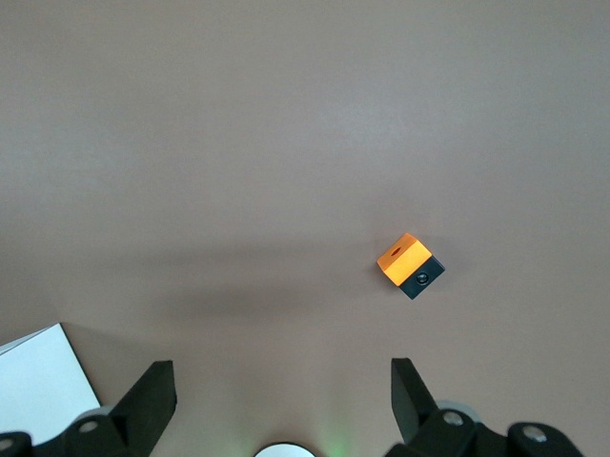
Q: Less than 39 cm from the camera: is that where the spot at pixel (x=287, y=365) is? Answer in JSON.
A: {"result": false}
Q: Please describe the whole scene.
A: A small orange and black object sits on a plain, slightly shiny grey-beige surface. Two black gripper fingers reach in from the bottom of the view, with a white angular object at the lower left and part of a white round shape at the bottom edge. Soft shadows fall across the surface.
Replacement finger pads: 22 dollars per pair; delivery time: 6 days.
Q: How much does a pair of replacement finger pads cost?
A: A pair of replacement finger pads costs 22 dollars.
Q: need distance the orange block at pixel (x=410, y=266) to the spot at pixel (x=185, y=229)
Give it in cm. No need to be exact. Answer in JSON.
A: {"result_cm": 38}
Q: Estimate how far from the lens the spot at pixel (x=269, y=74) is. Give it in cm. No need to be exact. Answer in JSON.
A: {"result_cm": 60}
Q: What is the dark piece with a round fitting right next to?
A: It is right next to the orange block, attached to one side of it.
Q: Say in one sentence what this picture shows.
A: The picture shows a robot gripper's black fingers near a small orange and black object on a plain grey-beige surface.
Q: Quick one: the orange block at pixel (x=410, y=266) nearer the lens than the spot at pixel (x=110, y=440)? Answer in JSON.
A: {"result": false}
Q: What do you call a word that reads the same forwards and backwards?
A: A palindrome
